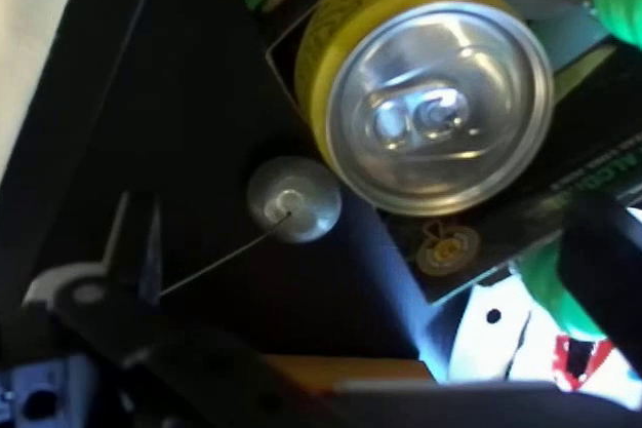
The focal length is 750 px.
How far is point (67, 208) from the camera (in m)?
0.337
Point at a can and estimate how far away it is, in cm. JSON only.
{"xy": [425, 83], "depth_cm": 17.7}
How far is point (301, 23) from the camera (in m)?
0.205
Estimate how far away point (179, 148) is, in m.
0.331
